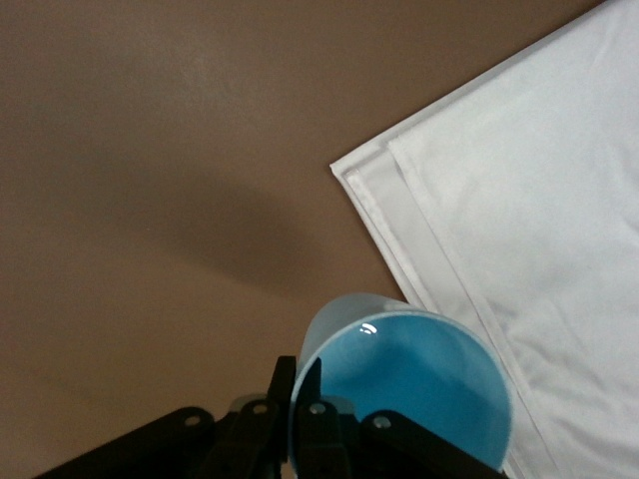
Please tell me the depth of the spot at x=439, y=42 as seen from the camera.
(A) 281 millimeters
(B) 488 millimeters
(A)

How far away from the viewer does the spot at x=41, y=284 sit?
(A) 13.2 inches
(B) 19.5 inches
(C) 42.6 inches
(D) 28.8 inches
(A)

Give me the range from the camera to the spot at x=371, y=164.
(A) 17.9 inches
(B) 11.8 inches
(B)

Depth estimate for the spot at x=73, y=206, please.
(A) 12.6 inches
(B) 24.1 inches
(A)

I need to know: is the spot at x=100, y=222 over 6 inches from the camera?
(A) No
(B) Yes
(B)

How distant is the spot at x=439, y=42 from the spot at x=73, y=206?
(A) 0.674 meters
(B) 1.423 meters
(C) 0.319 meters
(C)

